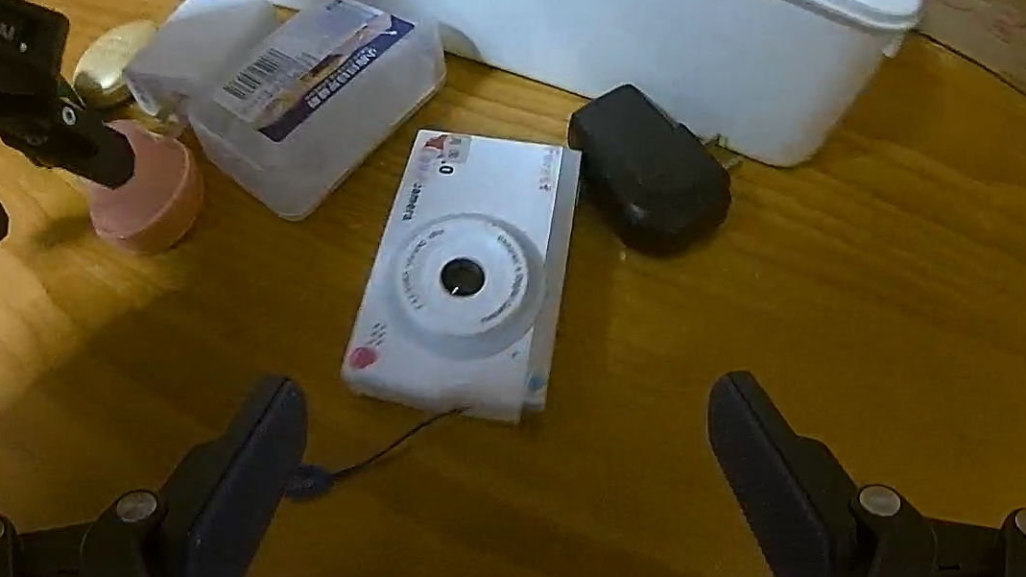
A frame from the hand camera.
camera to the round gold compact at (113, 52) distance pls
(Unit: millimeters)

approx. 237 mm

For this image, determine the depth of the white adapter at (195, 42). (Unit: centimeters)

approx. 21.6 cm

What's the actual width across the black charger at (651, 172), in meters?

approx. 0.041 m

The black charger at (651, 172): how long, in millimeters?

approx. 61 mm

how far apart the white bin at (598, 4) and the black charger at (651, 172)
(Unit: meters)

approx. 0.058 m

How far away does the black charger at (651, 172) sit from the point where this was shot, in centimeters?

approx. 18.4 cm

